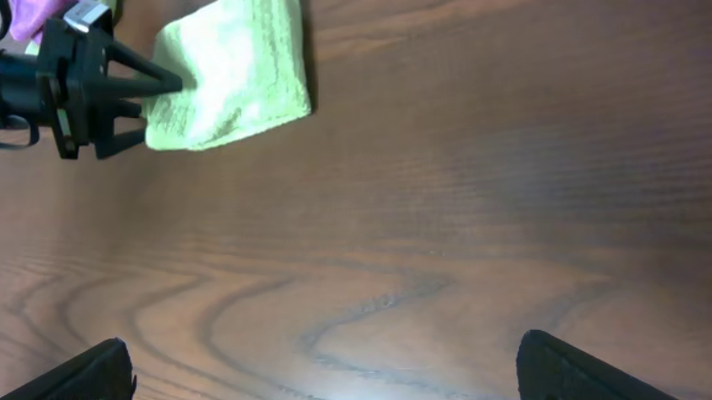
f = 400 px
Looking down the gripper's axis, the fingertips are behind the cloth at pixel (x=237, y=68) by 0.277 metres.
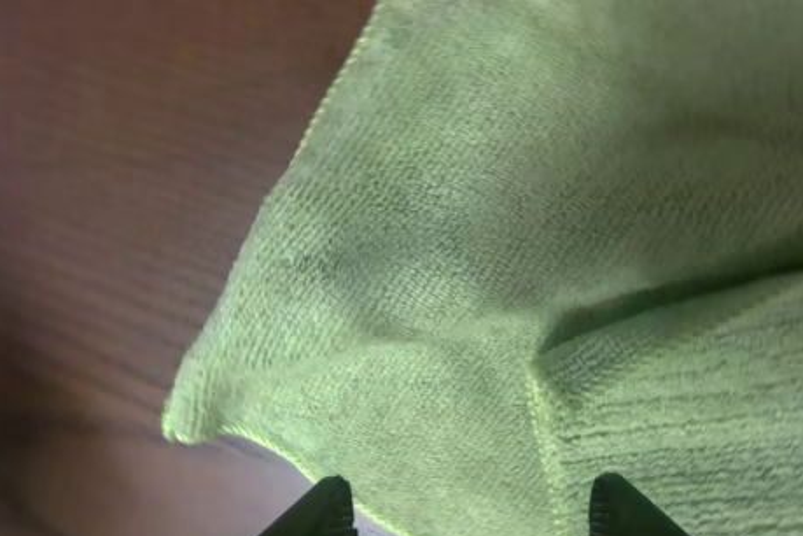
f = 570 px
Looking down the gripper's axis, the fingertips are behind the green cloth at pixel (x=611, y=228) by 0.071 metres.
